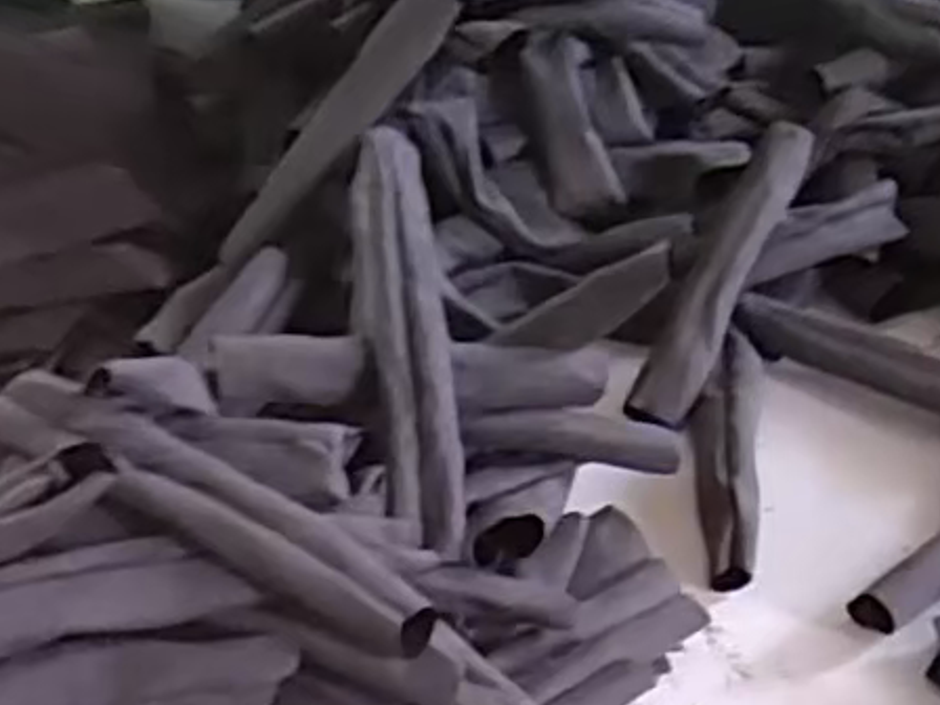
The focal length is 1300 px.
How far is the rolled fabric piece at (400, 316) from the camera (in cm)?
55.3
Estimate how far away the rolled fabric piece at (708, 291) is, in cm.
70.7
